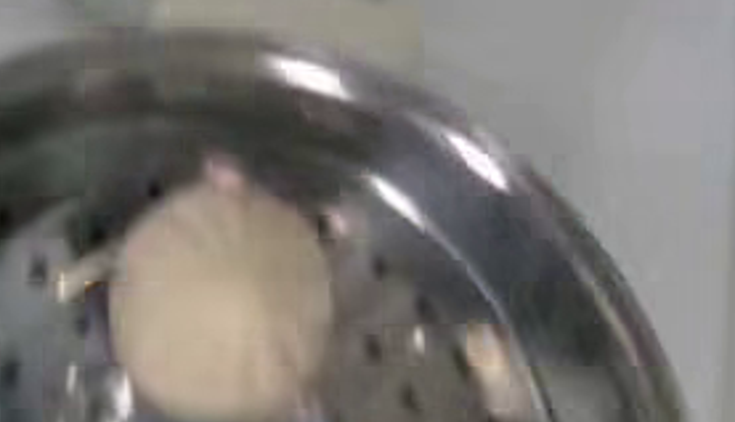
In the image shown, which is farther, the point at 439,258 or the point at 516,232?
the point at 439,258

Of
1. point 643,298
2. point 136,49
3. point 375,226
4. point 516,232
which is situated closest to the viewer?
point 136,49

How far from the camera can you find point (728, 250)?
54.7 centimetres

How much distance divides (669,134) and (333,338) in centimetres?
32.4

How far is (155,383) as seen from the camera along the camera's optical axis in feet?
0.90

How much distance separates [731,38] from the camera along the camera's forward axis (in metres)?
0.58

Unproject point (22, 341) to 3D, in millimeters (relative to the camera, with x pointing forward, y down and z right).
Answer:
(282, 44, -117)

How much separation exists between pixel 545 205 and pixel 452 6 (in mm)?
288

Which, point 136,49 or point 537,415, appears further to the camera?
point 537,415

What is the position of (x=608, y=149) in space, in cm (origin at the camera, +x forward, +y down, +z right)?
(54.0, -3.5, 14.0)

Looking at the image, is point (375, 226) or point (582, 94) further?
point (582, 94)

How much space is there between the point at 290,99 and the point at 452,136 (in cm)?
4.8

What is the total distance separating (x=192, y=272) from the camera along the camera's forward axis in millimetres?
270

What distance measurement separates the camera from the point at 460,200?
0.28m

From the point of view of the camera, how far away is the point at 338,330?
311 mm

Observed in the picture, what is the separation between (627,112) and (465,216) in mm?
291

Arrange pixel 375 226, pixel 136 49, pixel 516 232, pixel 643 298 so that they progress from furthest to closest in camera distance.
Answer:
1. pixel 643 298
2. pixel 375 226
3. pixel 516 232
4. pixel 136 49

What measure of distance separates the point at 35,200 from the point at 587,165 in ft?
1.12

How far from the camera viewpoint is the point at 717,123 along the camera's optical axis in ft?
1.85

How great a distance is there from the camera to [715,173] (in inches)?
21.88

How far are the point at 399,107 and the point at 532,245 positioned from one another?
0.199 feet

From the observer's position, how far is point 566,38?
0.55 meters

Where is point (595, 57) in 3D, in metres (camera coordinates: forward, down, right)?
(0.550, -0.091, 0.134)
